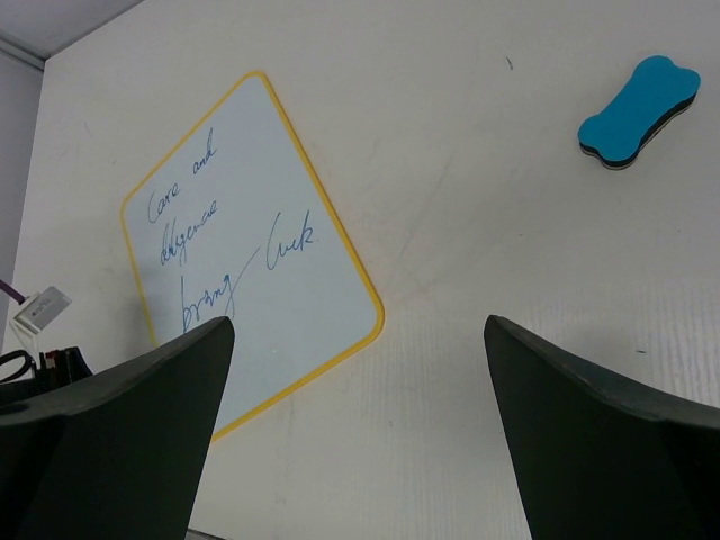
Operator: So how far away from us is the blue bone-shaped eraser seen at (638, 113) in this picture (centimeters)? Format: JSON
Robot: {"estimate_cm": 28.5}
Operator: Does the point at (158, 456) appear deeper in the image than the point at (296, 123)? Format: JSON
Robot: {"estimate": false}
Operator: How far is the point at (296, 123) to the blue bone-shaped eraser seen at (638, 113) (centimeters)? Format: JSON
Robot: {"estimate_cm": 31.1}
Operator: Need depth of the point at (636, 234) from the camera. Measure in centimeters. Format: JSON
Robot: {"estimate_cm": 28.9}
